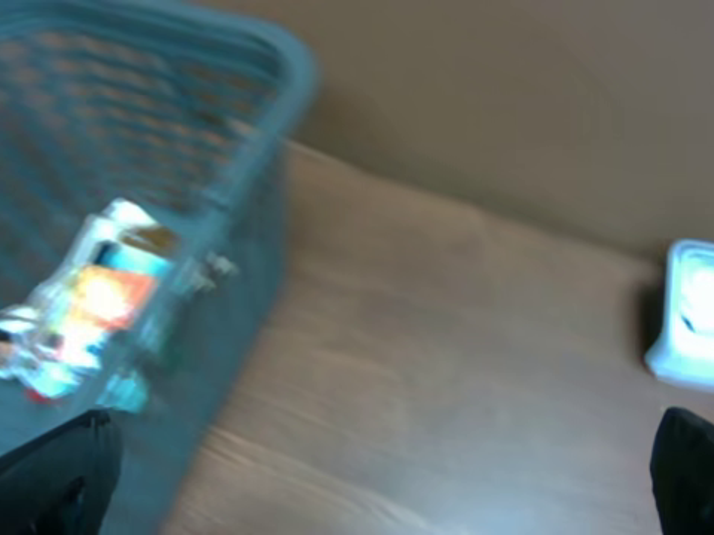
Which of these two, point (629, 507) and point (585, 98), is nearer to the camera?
point (629, 507)

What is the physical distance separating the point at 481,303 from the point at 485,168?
17.1 centimetres

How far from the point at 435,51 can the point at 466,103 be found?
67mm

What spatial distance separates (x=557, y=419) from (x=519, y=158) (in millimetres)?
295

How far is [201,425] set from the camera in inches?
16.93

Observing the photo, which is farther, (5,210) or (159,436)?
(5,210)

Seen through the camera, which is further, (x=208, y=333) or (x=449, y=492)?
(x=449, y=492)

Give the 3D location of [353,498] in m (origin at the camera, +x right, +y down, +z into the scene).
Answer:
(-0.003, 0.210, 0.437)

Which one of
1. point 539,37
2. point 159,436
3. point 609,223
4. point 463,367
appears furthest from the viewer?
point 609,223

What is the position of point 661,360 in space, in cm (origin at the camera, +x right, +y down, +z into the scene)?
(31.8, 9.7, 49.0)

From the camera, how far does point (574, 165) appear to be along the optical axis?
1.766ft

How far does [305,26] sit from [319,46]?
0.026 meters

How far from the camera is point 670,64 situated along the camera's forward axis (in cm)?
41.7

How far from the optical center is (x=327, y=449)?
46.0 centimetres

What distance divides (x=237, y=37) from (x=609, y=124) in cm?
37.1

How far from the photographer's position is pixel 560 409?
48.6 cm

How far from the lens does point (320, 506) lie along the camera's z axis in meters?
0.433

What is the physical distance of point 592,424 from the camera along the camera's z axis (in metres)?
0.477

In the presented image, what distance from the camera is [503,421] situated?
0.478 meters

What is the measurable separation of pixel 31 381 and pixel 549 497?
48.8cm

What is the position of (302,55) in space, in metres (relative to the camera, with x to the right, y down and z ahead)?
(-0.036, -0.143, 0.327)

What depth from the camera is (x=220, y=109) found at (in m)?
0.411

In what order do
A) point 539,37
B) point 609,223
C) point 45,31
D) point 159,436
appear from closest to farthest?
point 159,436, point 45,31, point 539,37, point 609,223
